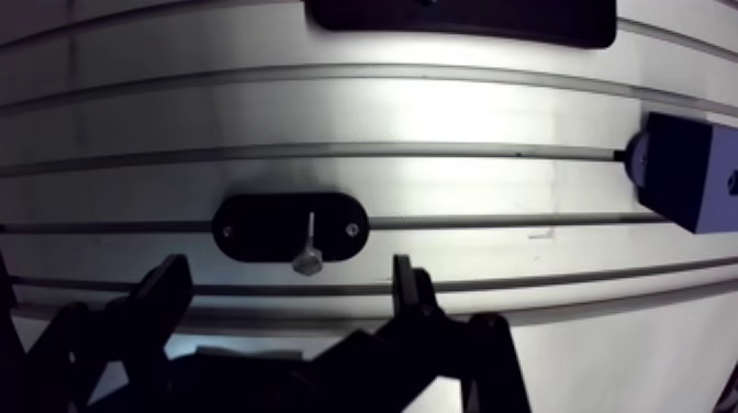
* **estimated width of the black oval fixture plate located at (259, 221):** 1.7 in
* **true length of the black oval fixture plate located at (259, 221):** 4.1 in
